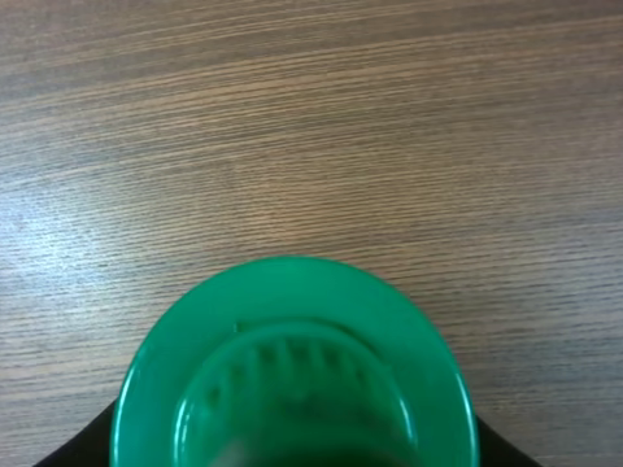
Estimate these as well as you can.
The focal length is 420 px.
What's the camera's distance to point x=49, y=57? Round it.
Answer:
Approximately 22 centimetres.
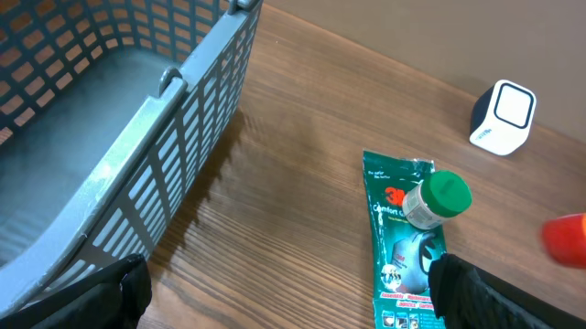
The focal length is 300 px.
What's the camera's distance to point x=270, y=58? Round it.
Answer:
Approximately 61 centimetres.
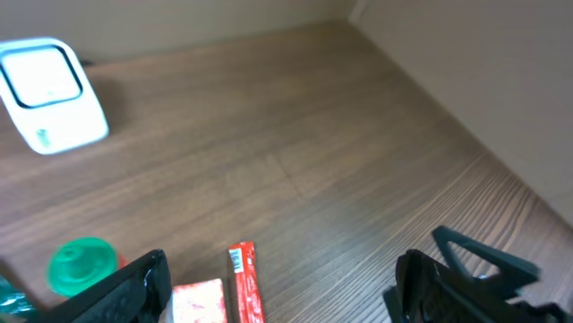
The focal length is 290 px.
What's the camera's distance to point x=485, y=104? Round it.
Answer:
Approximately 64 centimetres.
